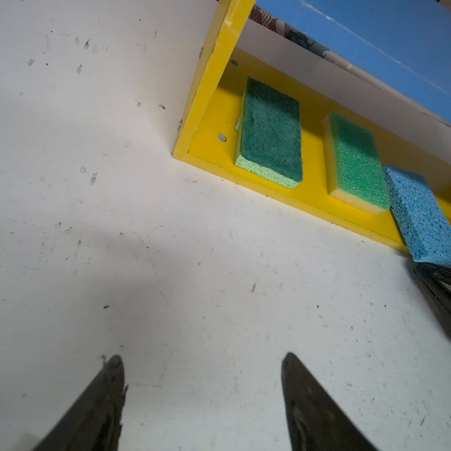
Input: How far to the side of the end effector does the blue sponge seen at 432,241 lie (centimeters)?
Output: 26.8 centimeters to the right
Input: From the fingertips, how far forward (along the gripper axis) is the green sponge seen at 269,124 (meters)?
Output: Around 0.218 meters
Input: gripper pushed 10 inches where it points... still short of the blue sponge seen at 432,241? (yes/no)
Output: No
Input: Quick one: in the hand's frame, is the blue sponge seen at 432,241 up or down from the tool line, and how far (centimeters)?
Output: 6.6 centimeters down
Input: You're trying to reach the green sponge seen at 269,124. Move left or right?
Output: Right
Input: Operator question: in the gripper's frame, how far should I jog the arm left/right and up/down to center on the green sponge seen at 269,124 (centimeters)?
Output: 7.1 centimeters to the right and 5.2 centimeters up
